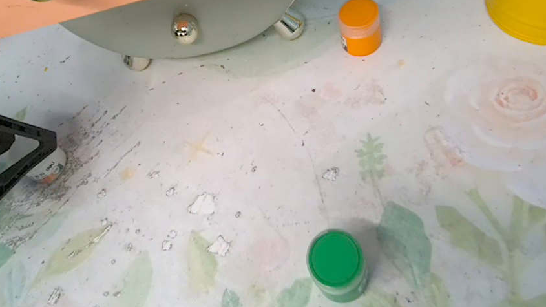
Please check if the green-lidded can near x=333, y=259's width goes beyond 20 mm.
yep
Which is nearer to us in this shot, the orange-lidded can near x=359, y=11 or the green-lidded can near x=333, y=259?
the green-lidded can
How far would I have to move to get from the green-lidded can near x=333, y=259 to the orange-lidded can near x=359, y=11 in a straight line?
about 7.4 in
